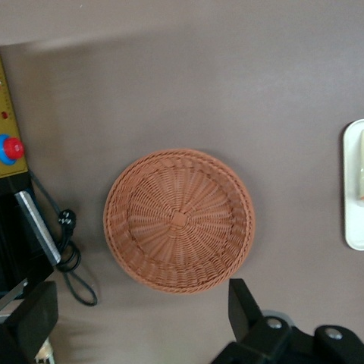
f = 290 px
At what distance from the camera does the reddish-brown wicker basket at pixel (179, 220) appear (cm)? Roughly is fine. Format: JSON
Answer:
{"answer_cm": 61}
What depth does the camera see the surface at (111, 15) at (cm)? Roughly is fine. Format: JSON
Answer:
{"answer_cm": 56}
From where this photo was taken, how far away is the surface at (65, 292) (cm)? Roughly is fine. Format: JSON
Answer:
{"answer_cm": 67}
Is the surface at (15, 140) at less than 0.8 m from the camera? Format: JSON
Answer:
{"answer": true}
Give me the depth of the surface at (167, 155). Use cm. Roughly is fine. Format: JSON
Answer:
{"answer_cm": 55}
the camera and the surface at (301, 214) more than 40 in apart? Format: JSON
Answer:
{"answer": false}
